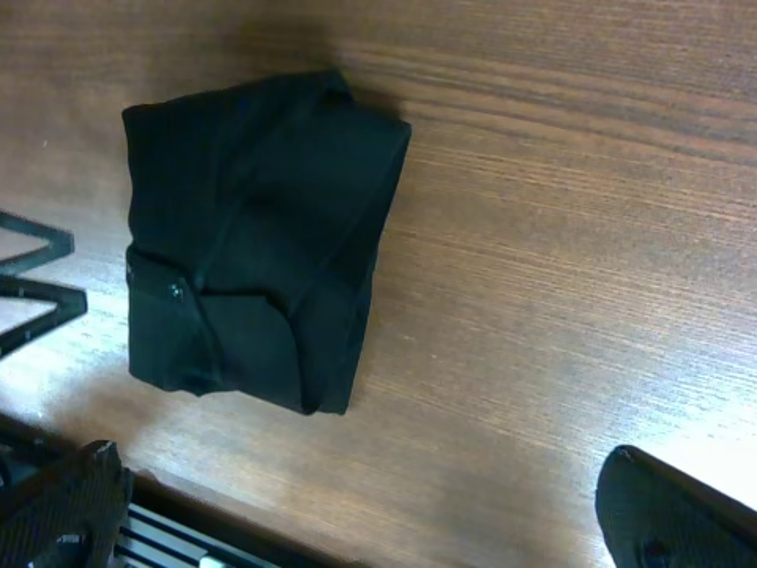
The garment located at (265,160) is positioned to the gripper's left.
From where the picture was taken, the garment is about 293 mm away.
